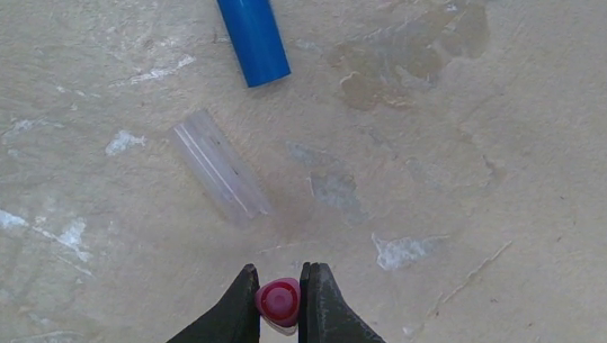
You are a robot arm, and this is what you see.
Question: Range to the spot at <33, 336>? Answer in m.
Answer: around 0.173 meters

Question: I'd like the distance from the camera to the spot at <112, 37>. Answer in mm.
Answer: around 156 millimeters

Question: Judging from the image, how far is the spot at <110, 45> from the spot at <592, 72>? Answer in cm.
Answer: around 17.0 centimeters

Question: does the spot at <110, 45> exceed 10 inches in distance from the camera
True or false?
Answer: false

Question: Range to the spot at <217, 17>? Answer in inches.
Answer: around 6.2 inches

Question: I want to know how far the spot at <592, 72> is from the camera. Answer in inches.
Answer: around 7.0 inches

